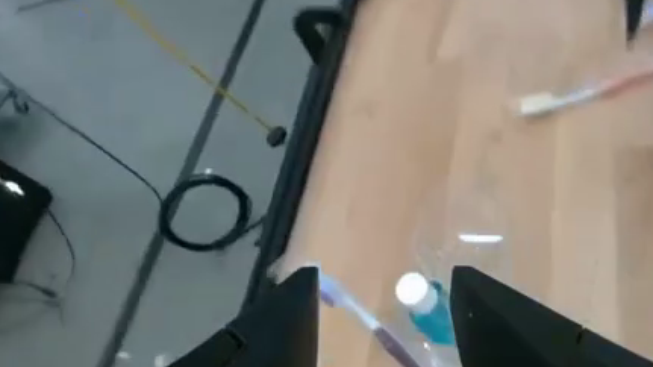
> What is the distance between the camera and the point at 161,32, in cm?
266.4 centimeters
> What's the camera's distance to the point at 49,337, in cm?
180.6 centimeters
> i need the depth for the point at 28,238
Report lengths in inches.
86.1 inches
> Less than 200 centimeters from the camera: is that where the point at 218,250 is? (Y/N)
Y
